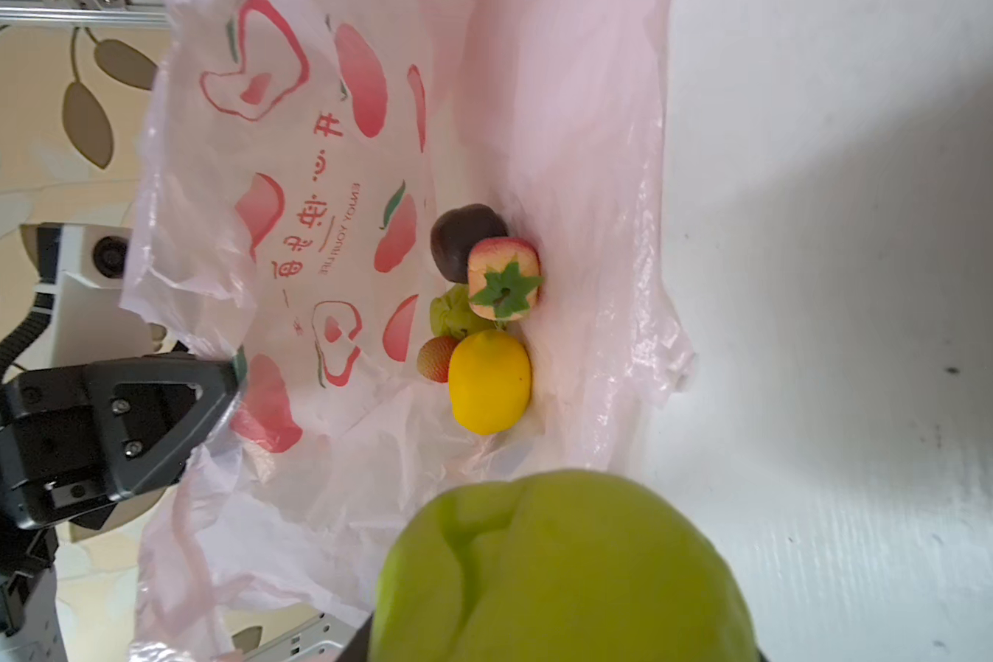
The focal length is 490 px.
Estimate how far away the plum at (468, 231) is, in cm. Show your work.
True size ≈ 5.9 cm
Edges: (437, 267), (489, 207)
Size in pixels = √((489 − 437)² + (267 − 207)²) = 79 px
Depth = focal length × true size / size in pixels = 490 × 5.9 / 79 = 36.6 cm
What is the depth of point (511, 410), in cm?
37.6
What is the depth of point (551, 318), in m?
0.32
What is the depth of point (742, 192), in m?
0.14
